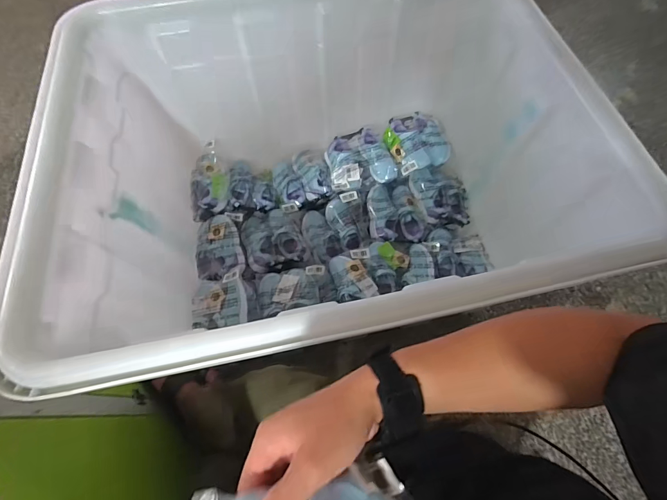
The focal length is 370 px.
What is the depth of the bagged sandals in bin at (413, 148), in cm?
109.3
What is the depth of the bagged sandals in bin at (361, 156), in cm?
108.8
